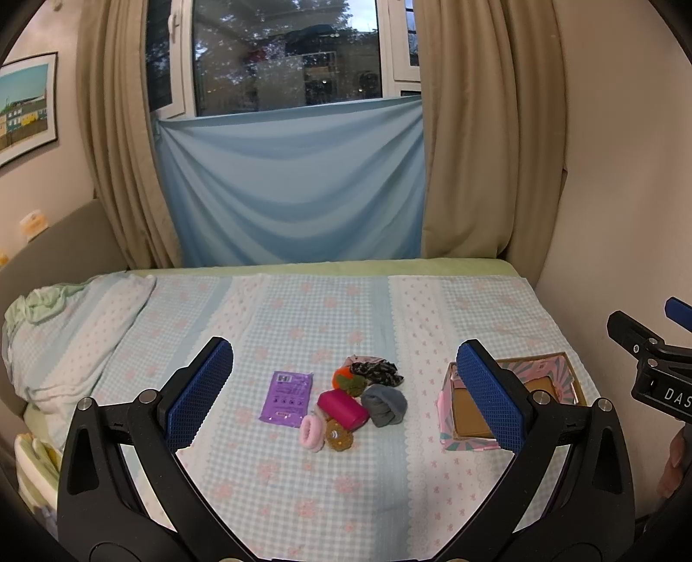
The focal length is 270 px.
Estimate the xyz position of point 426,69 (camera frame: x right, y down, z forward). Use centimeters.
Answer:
(28.2, -69.1, 69.8)

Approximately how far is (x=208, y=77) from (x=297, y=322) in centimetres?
115.5

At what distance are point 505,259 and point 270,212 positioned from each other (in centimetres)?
102.5

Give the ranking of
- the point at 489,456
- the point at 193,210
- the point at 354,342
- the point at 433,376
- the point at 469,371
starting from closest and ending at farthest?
1. the point at 469,371
2. the point at 489,456
3. the point at 433,376
4. the point at 354,342
5. the point at 193,210

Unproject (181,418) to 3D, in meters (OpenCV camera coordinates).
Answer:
(-0.053, 0.049, 0.065)

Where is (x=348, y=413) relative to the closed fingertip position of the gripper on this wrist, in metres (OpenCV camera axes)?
(0.007, 0.260, 0.356)

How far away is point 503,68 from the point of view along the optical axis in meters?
0.587

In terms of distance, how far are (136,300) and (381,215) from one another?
3.578 ft

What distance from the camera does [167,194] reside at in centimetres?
101.2

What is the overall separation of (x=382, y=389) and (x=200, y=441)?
17.10 inches

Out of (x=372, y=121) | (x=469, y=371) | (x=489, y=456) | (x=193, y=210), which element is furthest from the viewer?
(x=193, y=210)

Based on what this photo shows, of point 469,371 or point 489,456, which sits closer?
point 469,371

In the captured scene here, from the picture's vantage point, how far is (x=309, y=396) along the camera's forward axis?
1.869 ft

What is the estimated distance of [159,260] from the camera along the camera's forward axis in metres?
1.034

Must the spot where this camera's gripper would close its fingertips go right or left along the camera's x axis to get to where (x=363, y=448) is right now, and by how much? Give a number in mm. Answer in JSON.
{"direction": "right", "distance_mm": 39}

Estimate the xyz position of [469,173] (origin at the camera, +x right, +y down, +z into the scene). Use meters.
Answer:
(0.435, -0.337, 0.818)

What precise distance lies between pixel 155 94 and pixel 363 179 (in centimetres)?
115.0

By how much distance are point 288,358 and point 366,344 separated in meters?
0.217

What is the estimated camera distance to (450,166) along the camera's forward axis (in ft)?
2.678

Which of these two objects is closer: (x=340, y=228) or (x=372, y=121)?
(x=372, y=121)

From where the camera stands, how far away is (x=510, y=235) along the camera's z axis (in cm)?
90.5

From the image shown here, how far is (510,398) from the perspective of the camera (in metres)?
0.068

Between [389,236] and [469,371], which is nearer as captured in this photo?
[469,371]

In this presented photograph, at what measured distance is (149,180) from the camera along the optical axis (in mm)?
860

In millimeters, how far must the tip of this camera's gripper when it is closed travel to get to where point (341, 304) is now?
735

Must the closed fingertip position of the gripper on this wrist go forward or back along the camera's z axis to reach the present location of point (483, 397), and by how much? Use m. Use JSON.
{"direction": "back", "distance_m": 0.046}

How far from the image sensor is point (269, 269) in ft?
3.491
